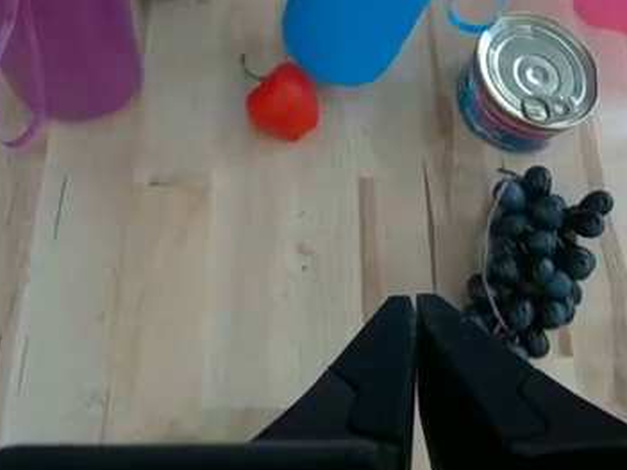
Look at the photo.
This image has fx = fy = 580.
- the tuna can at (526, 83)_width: 9.2 cm.
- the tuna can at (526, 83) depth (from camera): 36.7 cm.
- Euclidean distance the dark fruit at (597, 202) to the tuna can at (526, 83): 8.7 cm.
